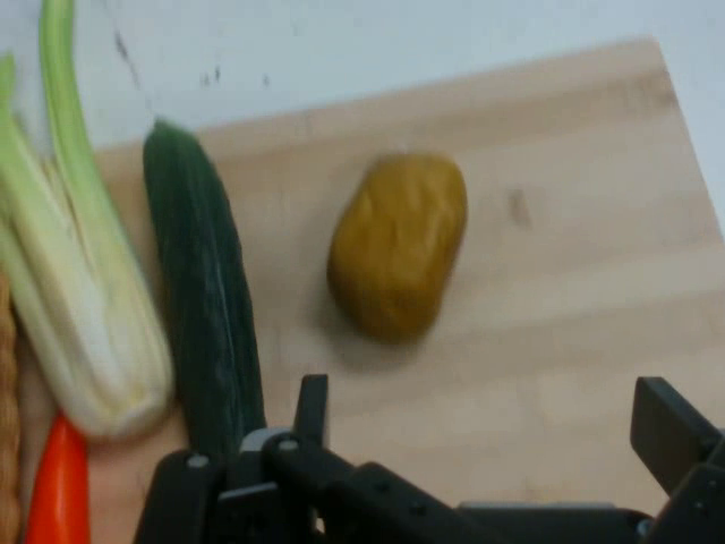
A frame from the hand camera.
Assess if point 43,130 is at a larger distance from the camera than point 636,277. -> yes
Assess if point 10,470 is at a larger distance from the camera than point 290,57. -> no
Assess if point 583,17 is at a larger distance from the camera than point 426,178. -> yes
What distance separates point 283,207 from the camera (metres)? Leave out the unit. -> 0.367
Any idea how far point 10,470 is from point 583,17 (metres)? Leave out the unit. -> 0.375
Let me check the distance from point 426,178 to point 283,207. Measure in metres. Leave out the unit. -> 0.089
